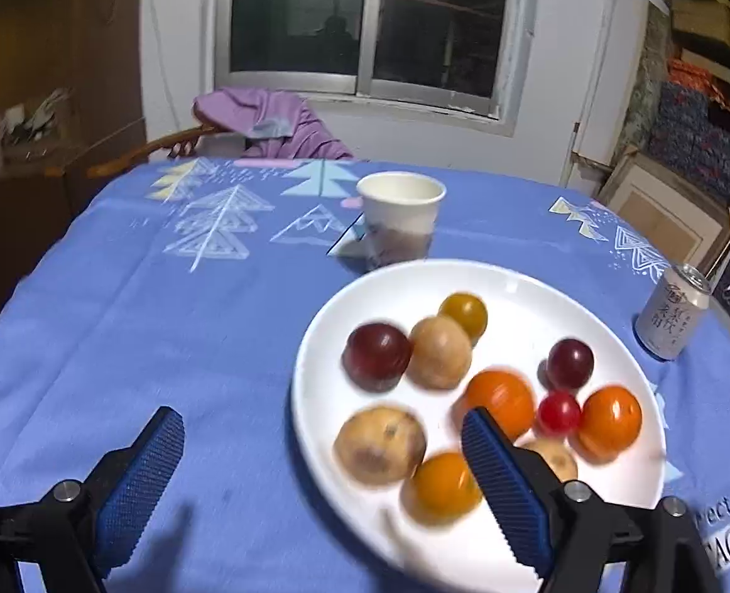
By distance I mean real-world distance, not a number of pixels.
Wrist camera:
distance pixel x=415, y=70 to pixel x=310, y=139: 0.648 m
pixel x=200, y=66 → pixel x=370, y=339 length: 1.327 m
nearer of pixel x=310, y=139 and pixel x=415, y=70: Pixel x=310, y=139
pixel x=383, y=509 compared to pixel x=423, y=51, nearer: Pixel x=383, y=509
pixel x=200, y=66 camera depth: 1.088 m
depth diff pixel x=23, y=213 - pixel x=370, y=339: 0.493 m
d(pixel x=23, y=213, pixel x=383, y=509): 1.119 m
